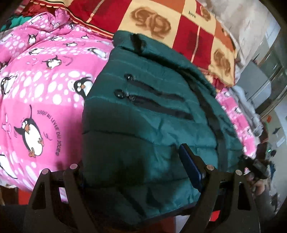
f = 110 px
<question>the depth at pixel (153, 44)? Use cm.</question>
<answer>Estimated at 23.5 centimetres.</answer>
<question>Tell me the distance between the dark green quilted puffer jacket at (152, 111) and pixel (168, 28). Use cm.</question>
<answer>About 50.6 centimetres, straight-line.</answer>
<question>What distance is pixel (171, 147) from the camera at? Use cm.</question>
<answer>Its depth is about 12.1 centimetres.</answer>
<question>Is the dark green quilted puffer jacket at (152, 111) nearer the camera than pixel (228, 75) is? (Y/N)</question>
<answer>Y</answer>
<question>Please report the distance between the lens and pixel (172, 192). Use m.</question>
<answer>Looks like 0.089 metres.</answer>
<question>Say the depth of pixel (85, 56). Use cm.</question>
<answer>17.5 centimetres from the camera.</answer>
